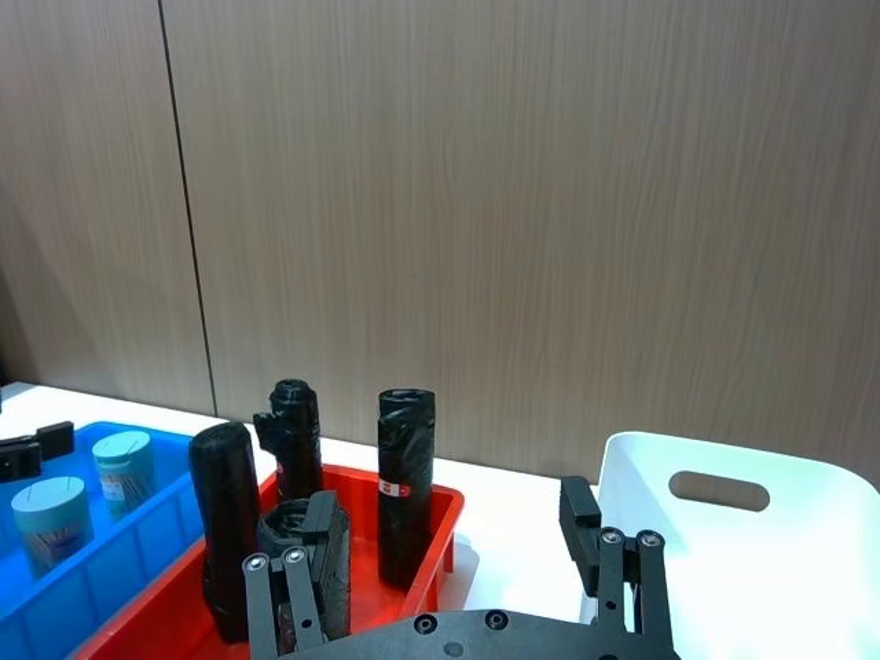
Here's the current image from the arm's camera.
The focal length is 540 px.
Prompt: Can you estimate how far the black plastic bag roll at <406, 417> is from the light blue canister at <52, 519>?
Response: The direct distance between the light blue canister at <52, 519> and the black plastic bag roll at <406, 417> works out to 29.0 centimeters.

